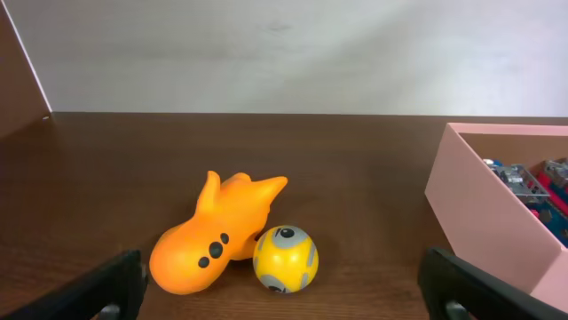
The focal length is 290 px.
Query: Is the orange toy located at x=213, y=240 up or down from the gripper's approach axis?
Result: It's down in the gripper's frame.
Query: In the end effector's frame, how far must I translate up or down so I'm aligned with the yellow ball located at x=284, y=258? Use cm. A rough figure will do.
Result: You'd move 10 cm down.
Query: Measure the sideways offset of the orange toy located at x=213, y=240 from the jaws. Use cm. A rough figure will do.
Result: 6 cm left, roughly.
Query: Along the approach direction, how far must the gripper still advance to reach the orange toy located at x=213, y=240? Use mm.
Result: Something like 123 mm.
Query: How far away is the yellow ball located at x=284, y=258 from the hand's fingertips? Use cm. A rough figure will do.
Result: Distance is 15 cm.
